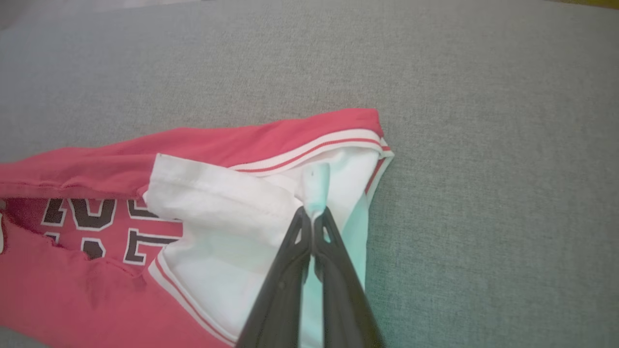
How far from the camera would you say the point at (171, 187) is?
About 13.2 centimeters
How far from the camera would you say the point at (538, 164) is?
About 16.1 centimeters
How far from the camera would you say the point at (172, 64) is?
About 24.0 centimeters
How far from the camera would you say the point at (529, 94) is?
About 18.0 centimeters
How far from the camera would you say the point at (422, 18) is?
About 22.3 centimeters
